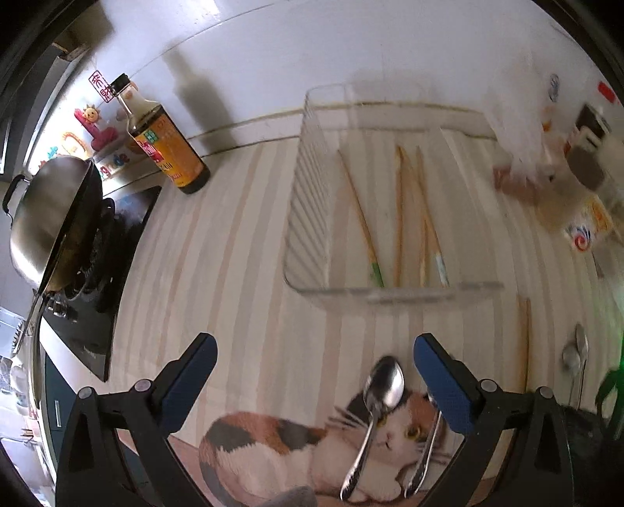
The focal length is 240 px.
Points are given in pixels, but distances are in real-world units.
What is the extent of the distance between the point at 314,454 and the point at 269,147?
1.401 ft

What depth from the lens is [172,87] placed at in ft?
0.853

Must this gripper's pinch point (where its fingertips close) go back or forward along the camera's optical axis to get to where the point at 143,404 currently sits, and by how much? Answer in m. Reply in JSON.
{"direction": "back", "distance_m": 0.080}

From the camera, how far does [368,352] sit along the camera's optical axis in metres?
0.213

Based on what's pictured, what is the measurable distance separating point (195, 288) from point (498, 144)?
514 millimetres

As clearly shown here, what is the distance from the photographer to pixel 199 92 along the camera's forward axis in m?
0.280

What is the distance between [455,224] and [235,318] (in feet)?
0.899

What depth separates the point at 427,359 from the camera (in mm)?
87

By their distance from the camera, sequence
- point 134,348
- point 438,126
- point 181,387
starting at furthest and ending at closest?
point 438,126, point 134,348, point 181,387

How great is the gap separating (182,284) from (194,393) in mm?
254

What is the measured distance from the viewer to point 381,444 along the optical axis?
172mm

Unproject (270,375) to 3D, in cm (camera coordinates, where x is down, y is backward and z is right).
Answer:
(11.2, -22.2, -4.4)

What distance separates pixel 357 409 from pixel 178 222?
362 mm

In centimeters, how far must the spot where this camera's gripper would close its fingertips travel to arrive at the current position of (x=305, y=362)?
10.9

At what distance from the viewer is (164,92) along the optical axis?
0.873 feet

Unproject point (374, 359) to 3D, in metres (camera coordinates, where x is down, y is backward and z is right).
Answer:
(0.089, -0.209, 0.057)

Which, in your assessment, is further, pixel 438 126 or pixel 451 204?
pixel 438 126

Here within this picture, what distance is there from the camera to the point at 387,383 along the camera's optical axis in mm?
183

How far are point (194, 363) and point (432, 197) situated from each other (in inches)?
11.38

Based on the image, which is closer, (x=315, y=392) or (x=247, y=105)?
(x=315, y=392)

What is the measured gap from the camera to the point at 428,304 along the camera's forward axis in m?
0.216

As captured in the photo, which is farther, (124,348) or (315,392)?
(124,348)

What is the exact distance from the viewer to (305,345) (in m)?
0.228

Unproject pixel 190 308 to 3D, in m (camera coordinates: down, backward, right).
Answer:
(0.056, -0.273, -0.157)

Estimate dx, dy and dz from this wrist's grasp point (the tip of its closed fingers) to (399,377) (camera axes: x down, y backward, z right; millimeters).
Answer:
(63, -51, 74)

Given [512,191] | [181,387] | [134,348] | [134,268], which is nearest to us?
[181,387]

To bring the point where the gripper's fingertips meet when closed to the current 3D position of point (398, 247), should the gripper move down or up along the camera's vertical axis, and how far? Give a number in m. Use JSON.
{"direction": "up", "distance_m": 0.053}
